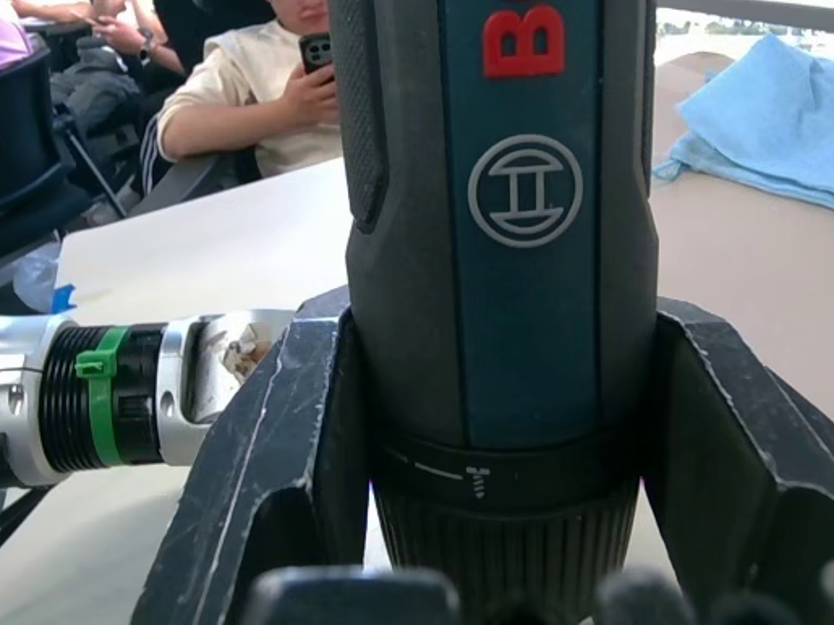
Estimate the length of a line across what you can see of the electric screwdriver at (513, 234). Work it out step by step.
Physical size: about 3.4 cm
Edges: (352, 234), (655, 234)
Size in pixels = 655 - 352 = 303 px
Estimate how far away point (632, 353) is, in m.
0.07
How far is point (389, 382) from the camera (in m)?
0.07
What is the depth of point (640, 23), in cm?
6.3
